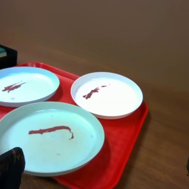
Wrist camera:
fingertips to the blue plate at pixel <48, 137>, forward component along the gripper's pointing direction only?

17.4 cm

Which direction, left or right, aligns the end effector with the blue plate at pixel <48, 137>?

left

